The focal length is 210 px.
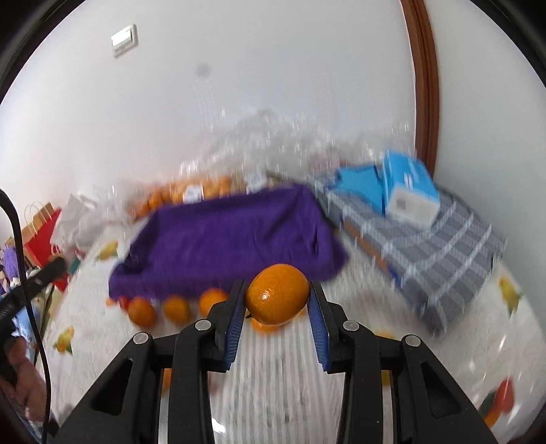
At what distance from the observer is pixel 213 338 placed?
2.81 inches

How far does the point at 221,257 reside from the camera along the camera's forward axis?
31.3cm

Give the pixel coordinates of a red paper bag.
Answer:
[41, 232]

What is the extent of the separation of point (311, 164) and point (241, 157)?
0.166 meters

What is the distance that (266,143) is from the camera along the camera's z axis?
0.469 metres

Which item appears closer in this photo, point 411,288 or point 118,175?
point 411,288

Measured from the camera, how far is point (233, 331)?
79 millimetres

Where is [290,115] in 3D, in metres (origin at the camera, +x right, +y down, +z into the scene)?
(0.033, -0.292, 0.466)

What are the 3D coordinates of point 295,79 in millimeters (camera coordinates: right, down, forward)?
(45, -370, 412)

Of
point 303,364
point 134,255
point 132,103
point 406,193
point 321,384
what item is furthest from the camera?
point 132,103

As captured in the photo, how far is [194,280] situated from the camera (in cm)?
24.0

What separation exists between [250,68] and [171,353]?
547 mm

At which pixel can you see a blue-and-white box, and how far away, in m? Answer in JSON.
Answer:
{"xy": [410, 191], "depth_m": 0.259}

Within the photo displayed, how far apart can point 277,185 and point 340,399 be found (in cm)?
38.8

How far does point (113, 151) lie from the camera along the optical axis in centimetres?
46.6

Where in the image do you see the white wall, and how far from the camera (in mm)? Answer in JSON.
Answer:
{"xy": [273, 85], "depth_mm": 420}

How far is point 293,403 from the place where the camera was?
0.146 metres

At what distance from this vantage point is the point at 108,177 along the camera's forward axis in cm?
51.3

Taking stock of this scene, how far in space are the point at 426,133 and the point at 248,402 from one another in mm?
706

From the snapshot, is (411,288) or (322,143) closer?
(411,288)
